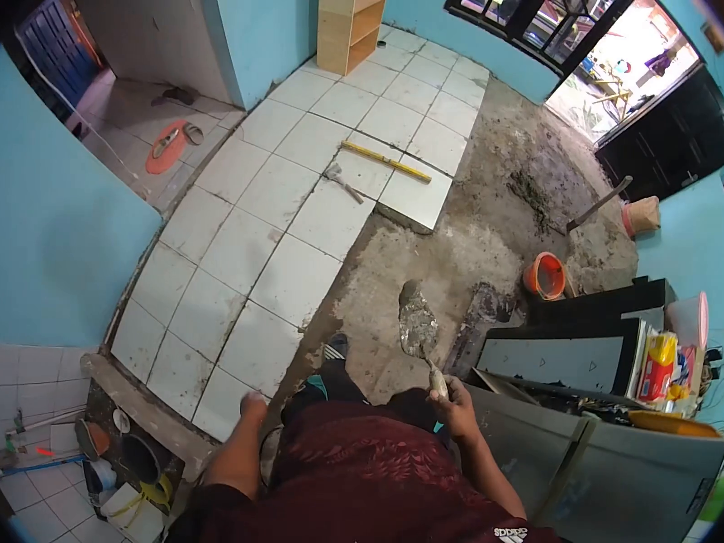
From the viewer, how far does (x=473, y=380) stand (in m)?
1.36

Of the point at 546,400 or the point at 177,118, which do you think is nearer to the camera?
the point at 546,400

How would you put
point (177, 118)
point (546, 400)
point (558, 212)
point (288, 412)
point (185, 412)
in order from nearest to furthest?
point (288, 412) → point (185, 412) → point (546, 400) → point (177, 118) → point (558, 212)

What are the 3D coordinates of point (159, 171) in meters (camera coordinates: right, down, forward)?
(-1.298, -0.644, 1.358)

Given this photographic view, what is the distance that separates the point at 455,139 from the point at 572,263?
1253 mm

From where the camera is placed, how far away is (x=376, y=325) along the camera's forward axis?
141.6cm

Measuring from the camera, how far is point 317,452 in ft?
1.15

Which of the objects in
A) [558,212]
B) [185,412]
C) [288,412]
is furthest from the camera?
[558,212]

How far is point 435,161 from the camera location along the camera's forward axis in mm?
1648

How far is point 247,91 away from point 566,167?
8.678 feet

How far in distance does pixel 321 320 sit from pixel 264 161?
96.7cm

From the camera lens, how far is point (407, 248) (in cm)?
152.7

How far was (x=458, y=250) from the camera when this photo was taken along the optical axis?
1566mm

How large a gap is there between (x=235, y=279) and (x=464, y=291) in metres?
1.25

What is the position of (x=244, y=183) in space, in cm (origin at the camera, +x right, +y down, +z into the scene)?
(-66.6, -50.0, 144.1)

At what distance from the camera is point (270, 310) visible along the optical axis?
134.0 cm

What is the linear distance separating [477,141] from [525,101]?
1192mm

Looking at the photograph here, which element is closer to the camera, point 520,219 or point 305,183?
point 305,183

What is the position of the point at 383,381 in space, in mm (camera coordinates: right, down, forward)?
(113, 566, 1363)

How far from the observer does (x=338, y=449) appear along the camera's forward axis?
0.35 meters

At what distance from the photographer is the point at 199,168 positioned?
1.43 metres

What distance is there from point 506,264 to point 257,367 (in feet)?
5.04

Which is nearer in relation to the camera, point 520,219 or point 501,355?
point 501,355
